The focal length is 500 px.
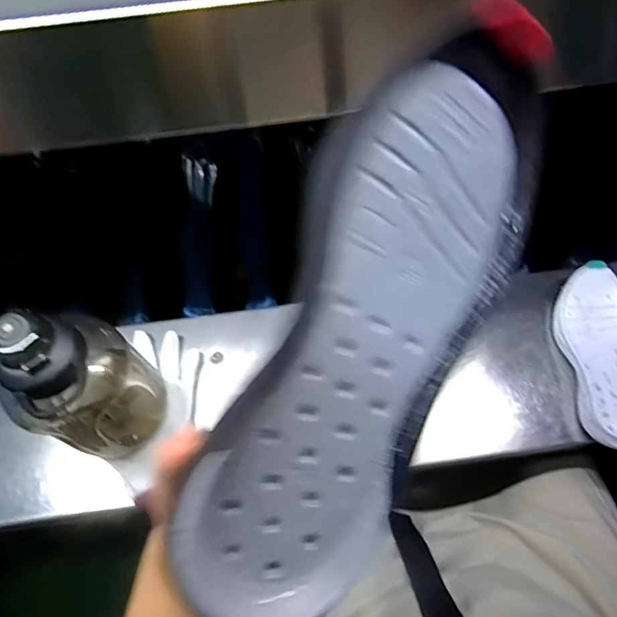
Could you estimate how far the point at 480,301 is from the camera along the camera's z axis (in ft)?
0.942

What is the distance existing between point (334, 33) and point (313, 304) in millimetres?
602

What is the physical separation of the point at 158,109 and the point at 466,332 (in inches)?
23.87

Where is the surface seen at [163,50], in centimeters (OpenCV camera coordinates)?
(-19.4, -34.5, 70.1)

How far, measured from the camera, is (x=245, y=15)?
748 mm

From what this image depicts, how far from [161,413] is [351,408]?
41.2cm

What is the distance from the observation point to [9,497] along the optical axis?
0.591 metres

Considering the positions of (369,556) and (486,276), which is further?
(486,276)

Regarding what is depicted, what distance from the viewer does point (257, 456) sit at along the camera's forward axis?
0.250 m

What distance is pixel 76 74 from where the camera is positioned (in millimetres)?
722

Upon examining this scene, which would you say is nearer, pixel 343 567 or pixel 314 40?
pixel 343 567

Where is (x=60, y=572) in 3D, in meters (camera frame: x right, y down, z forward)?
(-0.558, 0.594, 1.113)

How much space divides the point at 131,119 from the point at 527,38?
2.023 feet

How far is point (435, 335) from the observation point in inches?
10.95

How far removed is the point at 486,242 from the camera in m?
0.291

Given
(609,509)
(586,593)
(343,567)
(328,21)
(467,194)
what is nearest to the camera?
(343,567)

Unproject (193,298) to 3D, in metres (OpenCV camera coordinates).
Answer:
(-0.171, -0.013, 0.755)

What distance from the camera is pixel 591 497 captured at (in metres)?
0.583

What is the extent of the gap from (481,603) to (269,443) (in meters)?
0.308

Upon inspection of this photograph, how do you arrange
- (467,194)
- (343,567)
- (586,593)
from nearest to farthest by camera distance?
1. (343,567)
2. (467,194)
3. (586,593)

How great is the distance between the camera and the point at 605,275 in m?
0.629

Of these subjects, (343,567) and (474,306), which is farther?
(474,306)
